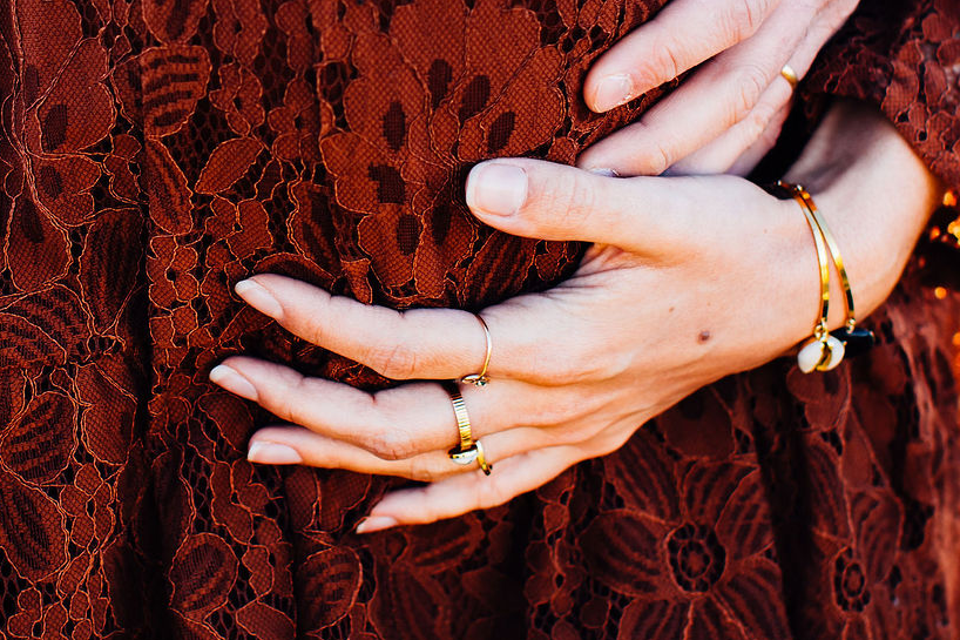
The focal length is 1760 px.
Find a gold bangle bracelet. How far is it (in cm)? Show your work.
Pixel: (826, 274)
Edge pixels: (804, 184), (836, 368)
Apparent size = √((836 - 804)² + (368 - 184)²) = 187 px
True size ≈ 5.8 cm
Depth = focal length · true size / apparent size = 1760 · 5.8 / 187 = 54.6 cm
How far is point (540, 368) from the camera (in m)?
0.509
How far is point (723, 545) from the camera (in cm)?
54.3
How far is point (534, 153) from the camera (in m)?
0.518
